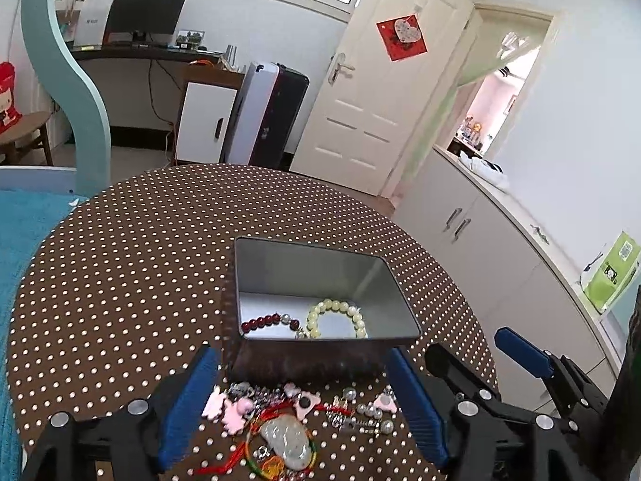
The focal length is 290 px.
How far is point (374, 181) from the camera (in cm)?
239.7
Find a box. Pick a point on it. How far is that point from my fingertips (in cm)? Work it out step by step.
Where the fingertips would meet: at (301, 349), depth ≈ 13.1 cm
Box: at (277, 277), depth ≈ 27.2 cm
Forward = object depth - fingertip depth = 27.2 - 13.1 = 14.1 cm
Right of the fingertips ≈ -2.3 cm
Down from the fingertips ≈ -3.1 cm
Total distance = √(forward² + right² + down²) = √(14.1² + (-2.3)² + (-3.1)²) = 14.6 cm
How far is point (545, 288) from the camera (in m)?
0.673
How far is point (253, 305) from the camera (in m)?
0.269
